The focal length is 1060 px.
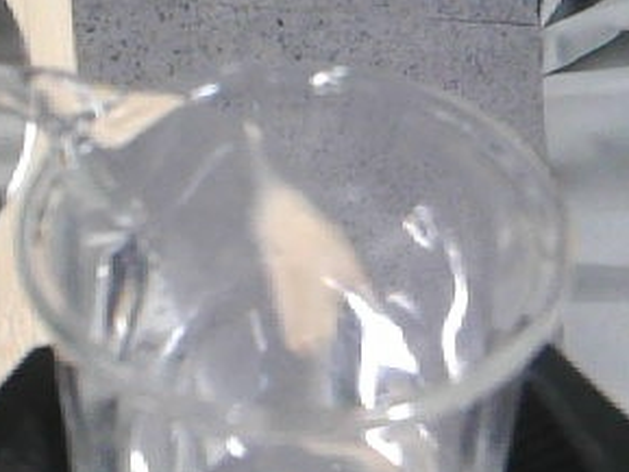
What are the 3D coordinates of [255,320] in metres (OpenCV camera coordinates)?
(-0.009, 0.012, 0.156)

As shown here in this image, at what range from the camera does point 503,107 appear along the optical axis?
552mm

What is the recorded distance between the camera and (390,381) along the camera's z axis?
152 mm

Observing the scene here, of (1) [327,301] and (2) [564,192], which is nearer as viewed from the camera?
(1) [327,301]

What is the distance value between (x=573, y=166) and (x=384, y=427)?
47.5 centimetres

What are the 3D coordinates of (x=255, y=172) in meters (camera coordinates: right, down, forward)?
(-0.010, -0.010, 0.176)

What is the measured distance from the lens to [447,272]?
0.551 ft

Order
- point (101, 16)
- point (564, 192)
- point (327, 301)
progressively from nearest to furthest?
point (327, 301) < point (101, 16) < point (564, 192)

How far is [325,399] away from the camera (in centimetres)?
14.8

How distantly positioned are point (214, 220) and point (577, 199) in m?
0.462

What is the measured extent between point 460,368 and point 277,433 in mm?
33

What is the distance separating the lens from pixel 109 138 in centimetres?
21.2

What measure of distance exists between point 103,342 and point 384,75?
32.7 cm

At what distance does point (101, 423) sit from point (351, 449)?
0.031 metres

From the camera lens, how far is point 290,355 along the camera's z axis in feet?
0.499

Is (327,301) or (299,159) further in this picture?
(299,159)

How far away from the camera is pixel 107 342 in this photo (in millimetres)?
164

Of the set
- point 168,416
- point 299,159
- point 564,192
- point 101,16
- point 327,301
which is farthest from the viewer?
point 564,192

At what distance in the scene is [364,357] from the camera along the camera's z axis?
153 millimetres

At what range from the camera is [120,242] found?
0.564 ft

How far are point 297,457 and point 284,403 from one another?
0.037 ft

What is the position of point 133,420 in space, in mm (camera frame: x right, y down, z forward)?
(-22, 23, 134)

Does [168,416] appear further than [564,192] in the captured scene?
No
